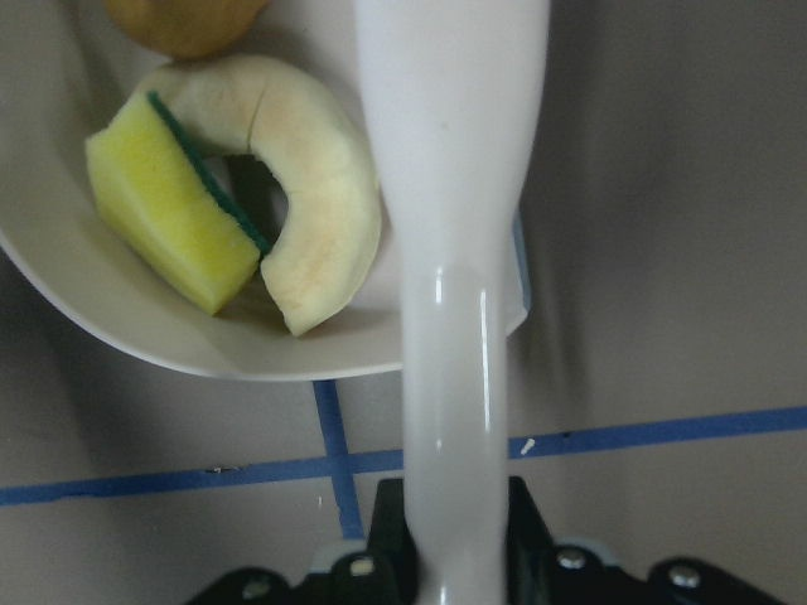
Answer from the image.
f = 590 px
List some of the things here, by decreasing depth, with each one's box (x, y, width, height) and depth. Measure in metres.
- white bowl: [0, 0, 401, 381], 0.217 m
- yellow green sponge: [86, 93, 181, 221], 0.187 m

